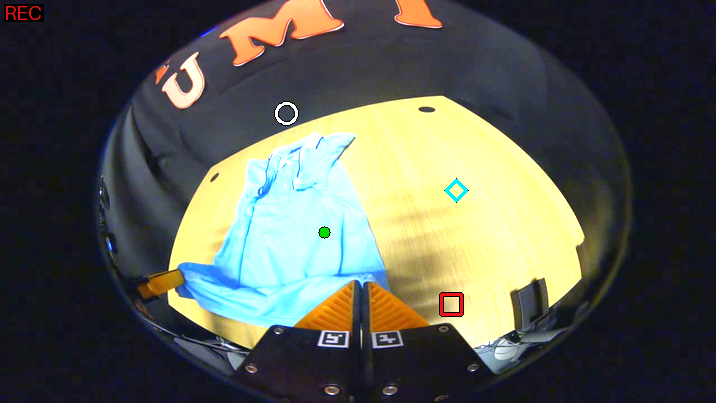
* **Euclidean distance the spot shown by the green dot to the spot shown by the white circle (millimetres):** 536
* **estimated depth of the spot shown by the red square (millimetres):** 162
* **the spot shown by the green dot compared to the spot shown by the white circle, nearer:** spot shown by the green dot
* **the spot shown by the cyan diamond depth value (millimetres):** 255
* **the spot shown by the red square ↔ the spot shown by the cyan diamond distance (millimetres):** 190
